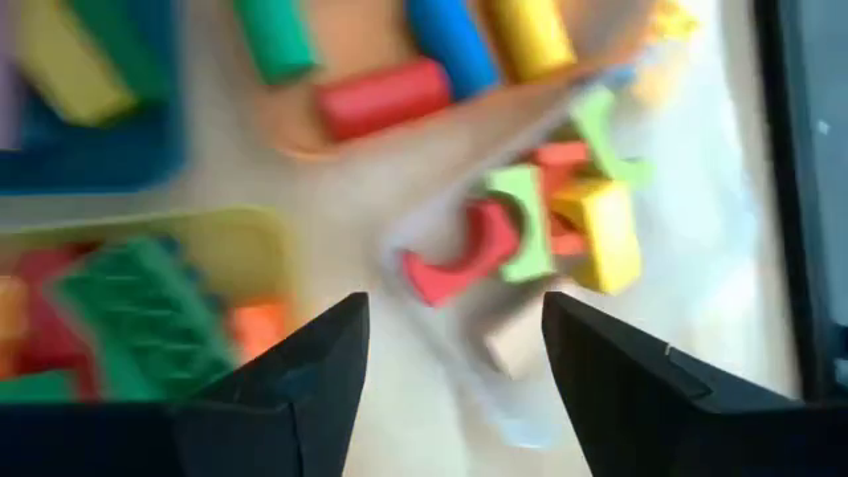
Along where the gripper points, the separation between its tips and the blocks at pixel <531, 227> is 13.3 cm.
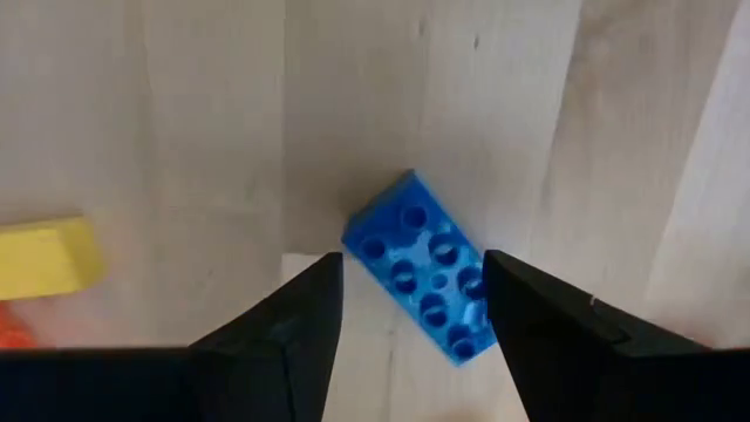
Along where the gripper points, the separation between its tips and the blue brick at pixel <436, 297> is 1.3 cm.
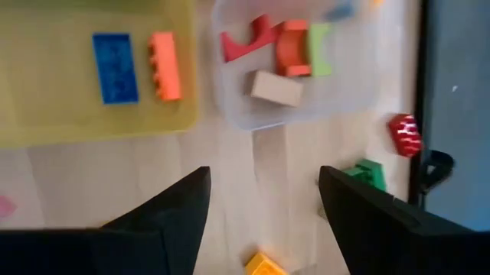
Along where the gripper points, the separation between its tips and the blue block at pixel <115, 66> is 14.7 cm.
